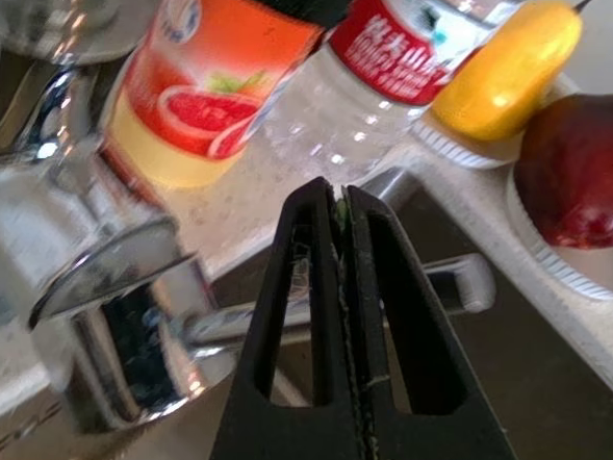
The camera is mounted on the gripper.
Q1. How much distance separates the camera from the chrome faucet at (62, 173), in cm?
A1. 15.4 centimetres.

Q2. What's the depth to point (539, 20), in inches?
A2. Roughly 14.5 inches.

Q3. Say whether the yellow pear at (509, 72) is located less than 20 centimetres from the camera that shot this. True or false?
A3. False.

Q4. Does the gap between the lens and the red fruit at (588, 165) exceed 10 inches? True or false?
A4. True.

